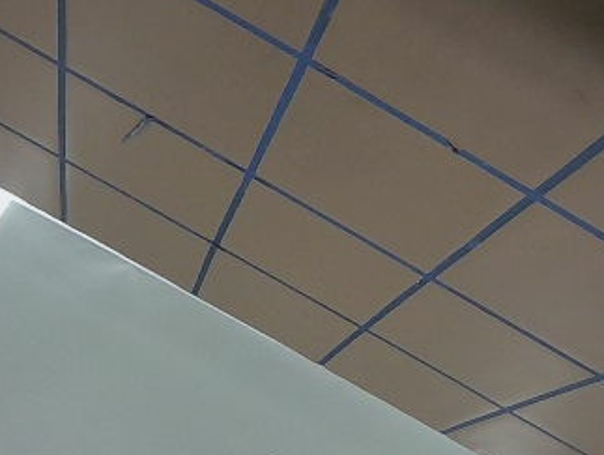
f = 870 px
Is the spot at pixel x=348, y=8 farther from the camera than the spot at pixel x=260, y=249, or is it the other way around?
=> the spot at pixel x=260, y=249
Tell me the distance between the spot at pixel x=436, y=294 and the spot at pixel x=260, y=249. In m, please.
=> approx. 0.249 m
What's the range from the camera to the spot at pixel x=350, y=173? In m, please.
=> approx. 0.900 m
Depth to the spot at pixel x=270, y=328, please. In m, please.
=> approx. 1.383 m
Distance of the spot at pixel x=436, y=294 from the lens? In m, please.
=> approx. 1.032 m
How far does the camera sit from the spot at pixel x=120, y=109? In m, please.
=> approx. 0.996 m
